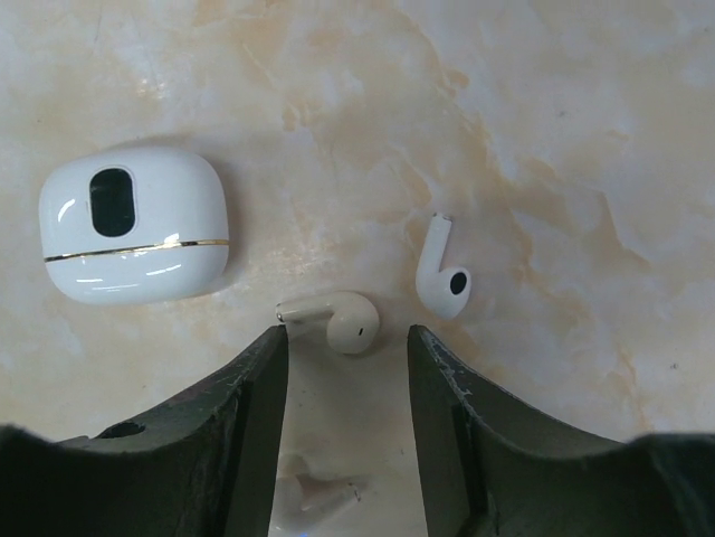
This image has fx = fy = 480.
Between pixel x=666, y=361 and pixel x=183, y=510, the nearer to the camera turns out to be pixel x=183, y=510.
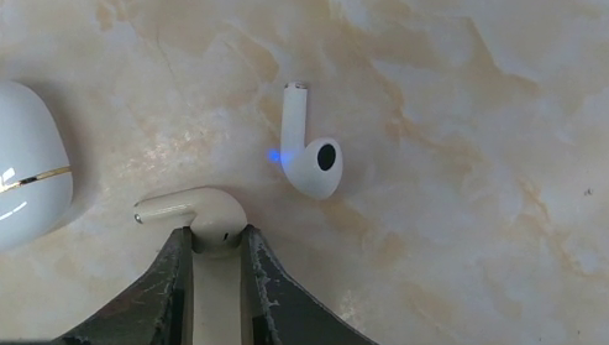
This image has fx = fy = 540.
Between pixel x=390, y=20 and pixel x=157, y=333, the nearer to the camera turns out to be pixel x=157, y=333.
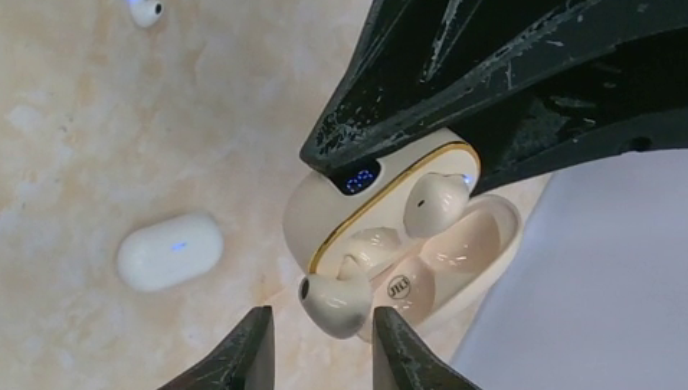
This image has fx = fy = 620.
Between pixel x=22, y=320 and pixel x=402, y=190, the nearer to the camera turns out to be pixel x=402, y=190.
